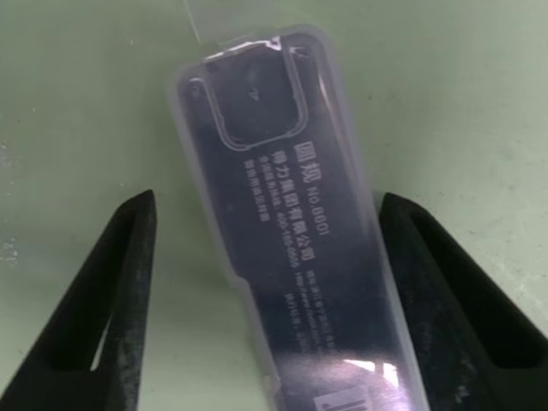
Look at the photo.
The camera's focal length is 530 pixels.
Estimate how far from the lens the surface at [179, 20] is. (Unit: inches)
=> 4.4 in
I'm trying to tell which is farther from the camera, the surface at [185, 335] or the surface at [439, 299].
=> the surface at [185, 335]
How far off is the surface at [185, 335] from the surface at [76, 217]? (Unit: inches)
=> 1.6 in
